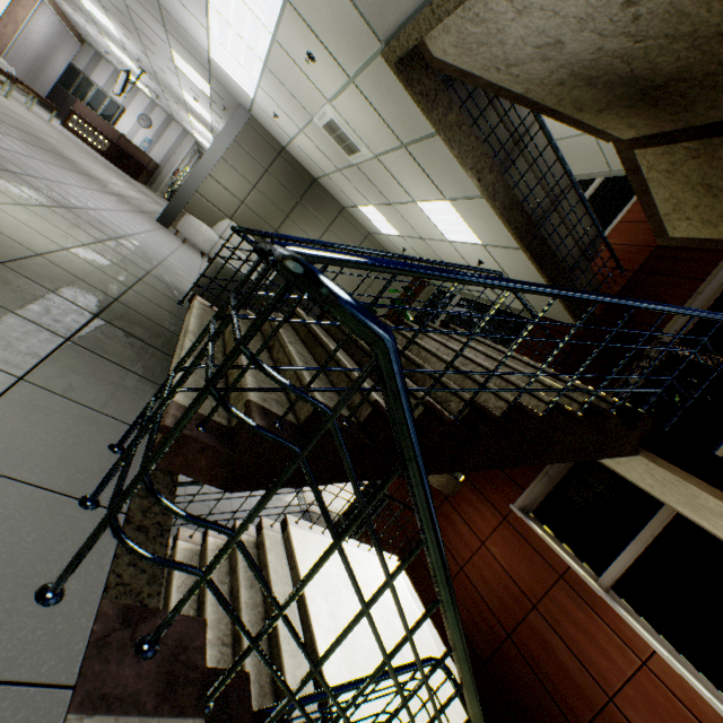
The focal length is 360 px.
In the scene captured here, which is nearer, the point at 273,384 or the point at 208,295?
the point at 273,384

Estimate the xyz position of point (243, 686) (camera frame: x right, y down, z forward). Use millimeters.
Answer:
(-375, 1032, 1148)

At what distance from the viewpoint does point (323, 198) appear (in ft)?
31.2

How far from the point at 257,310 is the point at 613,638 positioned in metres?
5.32

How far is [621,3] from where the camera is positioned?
2482mm

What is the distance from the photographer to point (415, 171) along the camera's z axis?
5.34 m

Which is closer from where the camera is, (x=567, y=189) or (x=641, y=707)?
(x=641, y=707)

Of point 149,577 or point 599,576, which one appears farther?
point 599,576

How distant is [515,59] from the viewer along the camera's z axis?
3.36m

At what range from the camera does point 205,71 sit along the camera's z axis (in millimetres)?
7977

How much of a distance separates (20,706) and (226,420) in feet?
3.87

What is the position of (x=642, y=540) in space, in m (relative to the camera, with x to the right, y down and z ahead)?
(3.26, 2.08, 4.20)

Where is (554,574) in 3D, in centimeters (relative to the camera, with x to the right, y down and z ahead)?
(242, 267, 454)

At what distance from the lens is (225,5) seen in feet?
16.3

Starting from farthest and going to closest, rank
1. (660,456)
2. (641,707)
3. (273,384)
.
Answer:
(641,707) > (660,456) > (273,384)

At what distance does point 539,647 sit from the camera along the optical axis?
426cm

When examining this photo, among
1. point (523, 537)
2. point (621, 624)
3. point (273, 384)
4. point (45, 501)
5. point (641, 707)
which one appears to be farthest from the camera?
point (523, 537)

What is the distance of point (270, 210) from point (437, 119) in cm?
624

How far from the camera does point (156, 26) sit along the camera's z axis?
25.0ft

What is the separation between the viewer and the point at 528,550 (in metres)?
4.89

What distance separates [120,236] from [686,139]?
6906 mm

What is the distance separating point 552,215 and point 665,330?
89.4 inches

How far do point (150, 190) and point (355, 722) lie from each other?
20.6 meters
